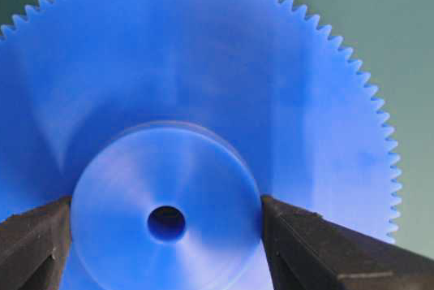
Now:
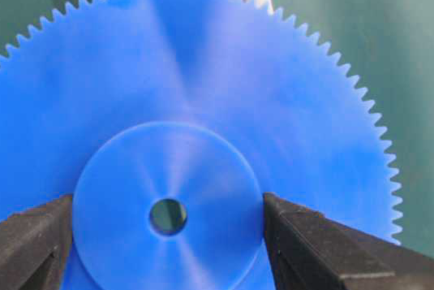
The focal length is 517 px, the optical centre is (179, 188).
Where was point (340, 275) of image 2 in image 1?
on the gripper
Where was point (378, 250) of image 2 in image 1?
on the gripper
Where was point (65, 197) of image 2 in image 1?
moved
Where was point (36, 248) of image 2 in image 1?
on the gripper
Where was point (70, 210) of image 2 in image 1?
moved
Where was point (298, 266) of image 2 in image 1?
on the gripper
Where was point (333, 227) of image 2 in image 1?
on the gripper
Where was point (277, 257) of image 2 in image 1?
on the gripper
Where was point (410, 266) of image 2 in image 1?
on the gripper
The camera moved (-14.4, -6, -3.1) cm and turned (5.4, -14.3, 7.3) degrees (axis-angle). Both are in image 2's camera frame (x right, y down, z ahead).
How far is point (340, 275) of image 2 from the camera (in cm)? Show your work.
Same point in image 1: it moves with the camera, so can't triangulate
Depth: about 9.8 cm
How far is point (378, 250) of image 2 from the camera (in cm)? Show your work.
Same point in image 1: it moves with the camera, so can't triangulate
Depth: about 10.8 cm
